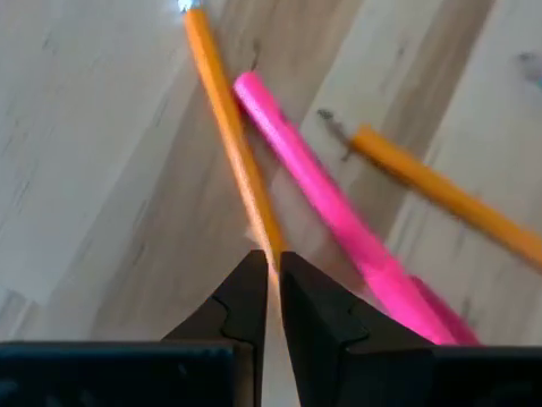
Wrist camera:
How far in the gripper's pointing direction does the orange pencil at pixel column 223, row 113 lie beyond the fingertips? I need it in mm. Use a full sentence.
The remaining forward travel before the fingers are even with the orange pencil at pixel column 223, row 113 is 25 millimeters.
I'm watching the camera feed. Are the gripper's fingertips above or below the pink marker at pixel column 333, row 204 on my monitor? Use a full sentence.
In the shot, the gripper's fingertips are below the pink marker at pixel column 333, row 204.
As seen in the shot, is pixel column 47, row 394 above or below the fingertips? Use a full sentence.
Pixel column 47, row 394 appears below the fingertips in the shot.
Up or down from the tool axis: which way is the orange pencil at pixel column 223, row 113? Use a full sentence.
To aim directly at the orange pencil at pixel column 223, row 113, the end effector must shift, in its own frame, up.
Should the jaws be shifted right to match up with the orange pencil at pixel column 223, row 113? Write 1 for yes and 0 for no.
0
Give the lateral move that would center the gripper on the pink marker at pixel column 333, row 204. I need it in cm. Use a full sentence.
Seen from the wrist camera, the pink marker at pixel column 333, row 204 is offset from the fingertips by 1.8 centimeters to the right.
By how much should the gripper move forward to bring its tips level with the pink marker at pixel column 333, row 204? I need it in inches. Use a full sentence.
Projected onto the approach axis, the distance from the fingertips to the pink marker at pixel column 333, row 204 comes to 0.6 inches.
